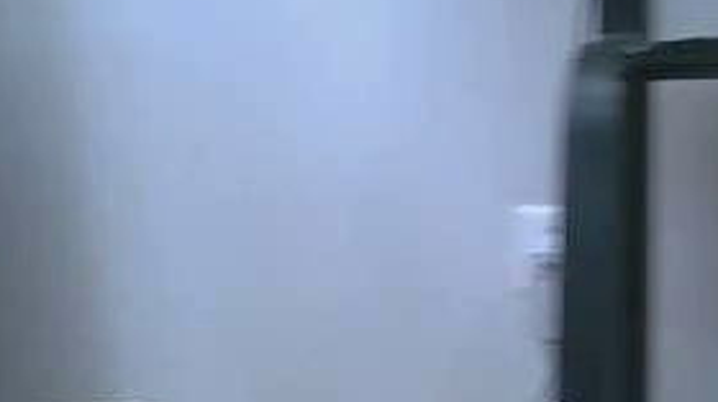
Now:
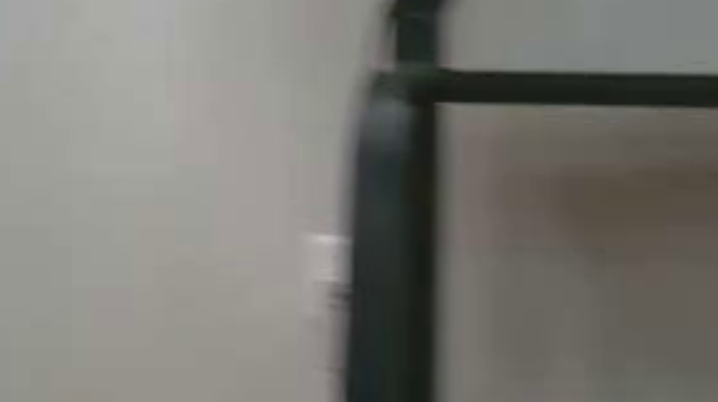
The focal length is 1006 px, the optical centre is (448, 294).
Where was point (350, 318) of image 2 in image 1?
[562, 290]
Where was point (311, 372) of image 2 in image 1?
[520, 341]
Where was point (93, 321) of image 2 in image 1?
[311, 292]
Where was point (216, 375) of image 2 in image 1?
[428, 343]
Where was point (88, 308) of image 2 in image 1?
[306, 280]
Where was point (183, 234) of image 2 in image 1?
[394, 207]
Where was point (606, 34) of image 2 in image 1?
out of view
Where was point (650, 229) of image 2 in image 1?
out of view
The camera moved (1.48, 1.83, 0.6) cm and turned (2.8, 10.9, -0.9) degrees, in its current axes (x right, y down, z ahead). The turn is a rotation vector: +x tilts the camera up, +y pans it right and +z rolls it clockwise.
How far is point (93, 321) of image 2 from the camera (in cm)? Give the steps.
Same point in image 1: (311, 292)
Lens distortion: small
With the camera's turn undone = (311, 292) rotated by (-2.8, -10.9, 0.9) degrees = (108, 339)
Disparity in y = 339 - 321 = 18 px
Pixels from centre = 339 - 294 = 45 px
Depth = (focal length * move down - pixels from centre * move ahead) / disparity = (1006 * 1.83 - 45 * 0.6) / 18 = (1840.98 - 27) / 18 = 1813.98 / 18 = 100.8 cm
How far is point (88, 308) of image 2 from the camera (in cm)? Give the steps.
Same point in image 1: (306, 280)
Lens distortion: small
With the camera's turn undone = (306, 280) rotated by (-2.8, -10.9, 0.9) degrees = (103, 326)
Disparity in y = 326 - 308 = 18 px
Pixels from centre = 326 - 294 = 32 px
Depth = (focal length * move down - pixels from centre * move ahead) / disparity = (1006 * 1.83 - 32 * 0.6) / 18 = (1840.98 - 19.2) / 18 = 1821.78 / 18 = 101.2 cm
